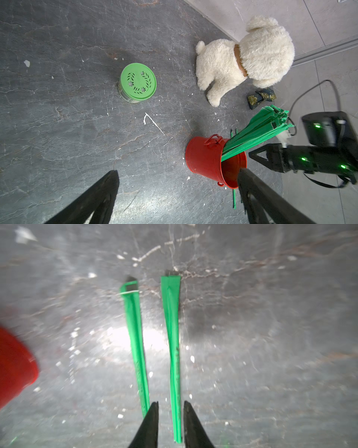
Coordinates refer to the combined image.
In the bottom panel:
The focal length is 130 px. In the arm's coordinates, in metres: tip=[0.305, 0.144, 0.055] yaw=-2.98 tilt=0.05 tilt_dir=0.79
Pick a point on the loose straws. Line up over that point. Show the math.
Loose straws: at (173, 350)
Going straight down, the gripper lands at: (175, 366)
Gap right in the image ≈ -0.002 m
Gap up in the image ≈ 0.020 m
Image right, in the arm's axes = (cos(yaw), sin(yaw)) = (cos(-2.98), sin(-2.98)) = (-0.987, -0.161)
Image up, in the arm's axes = (-sin(yaw), cos(yaw)) = (0.161, -0.987)
Move = gap right × image right + gap up × image up = -0.002 × (-0.987, -0.161) + 0.020 × (0.161, -0.987) = (0.005, -0.019) m
New position = tip + move = (0.305, 0.144) + (0.005, -0.019) = (0.310, 0.125) m
Distance to move = √(0.005² + (-0.019)²) = 0.01965 m
Already lined up (within 0.02 m)? 0.01965 < 0.02, so yes
